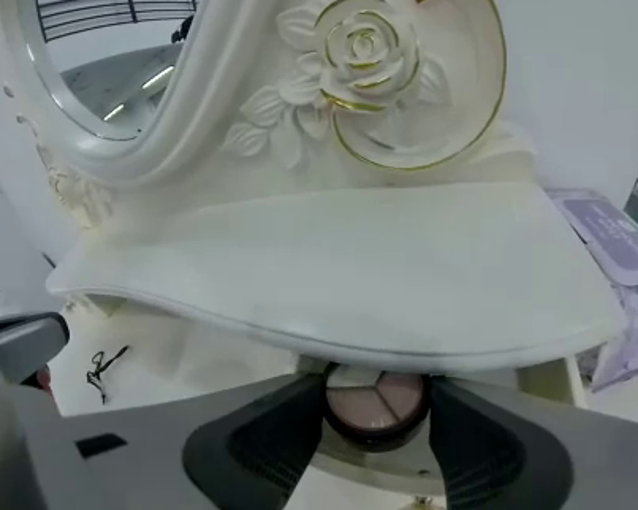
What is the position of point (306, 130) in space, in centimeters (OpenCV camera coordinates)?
(-1.2, -9.1, 16.8)

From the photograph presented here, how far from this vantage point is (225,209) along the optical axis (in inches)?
9.63

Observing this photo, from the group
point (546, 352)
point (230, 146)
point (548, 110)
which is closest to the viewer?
point (546, 352)

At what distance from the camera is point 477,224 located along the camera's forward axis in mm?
122

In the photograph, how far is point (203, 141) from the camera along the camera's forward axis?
194 millimetres

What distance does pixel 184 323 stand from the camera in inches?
10.96

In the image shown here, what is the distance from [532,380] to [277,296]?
0.153 m

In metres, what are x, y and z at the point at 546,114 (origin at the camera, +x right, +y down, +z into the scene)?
(0.155, -0.105, 0.107)

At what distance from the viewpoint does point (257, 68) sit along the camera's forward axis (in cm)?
14.6

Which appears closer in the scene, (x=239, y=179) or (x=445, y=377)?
(x=445, y=377)

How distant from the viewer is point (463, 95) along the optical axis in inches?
4.40

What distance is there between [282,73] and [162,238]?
209 millimetres

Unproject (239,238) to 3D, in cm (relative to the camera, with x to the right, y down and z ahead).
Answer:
(-6.2, -1.3, 19.0)

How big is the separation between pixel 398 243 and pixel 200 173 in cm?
20.1

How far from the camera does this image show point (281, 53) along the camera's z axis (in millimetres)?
136

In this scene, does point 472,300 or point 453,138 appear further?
point 453,138

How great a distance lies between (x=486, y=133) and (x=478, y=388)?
5.81 inches

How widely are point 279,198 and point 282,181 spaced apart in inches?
0.70

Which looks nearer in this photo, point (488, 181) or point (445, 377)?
point (445, 377)

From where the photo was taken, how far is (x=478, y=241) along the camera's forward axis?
113 mm

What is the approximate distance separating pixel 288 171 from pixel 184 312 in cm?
13.0

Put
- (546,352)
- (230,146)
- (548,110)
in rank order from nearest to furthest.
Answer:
(546,352) → (548,110) → (230,146)

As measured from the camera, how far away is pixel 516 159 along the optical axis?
4.84 inches
